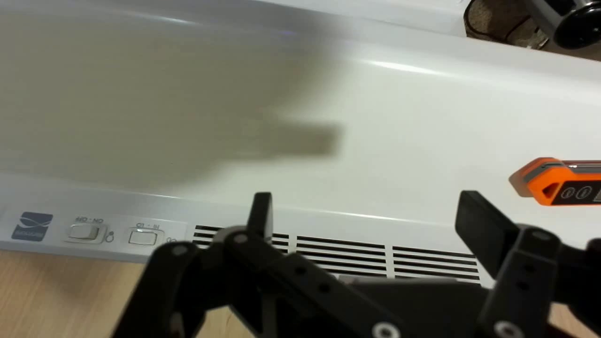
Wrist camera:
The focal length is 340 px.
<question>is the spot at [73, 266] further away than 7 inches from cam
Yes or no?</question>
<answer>Yes</answer>
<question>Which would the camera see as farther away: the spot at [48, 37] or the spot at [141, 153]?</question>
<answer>It's the spot at [141, 153].</answer>
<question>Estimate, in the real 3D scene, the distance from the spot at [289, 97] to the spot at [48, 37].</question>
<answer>I'd say 6.3 inches.</answer>
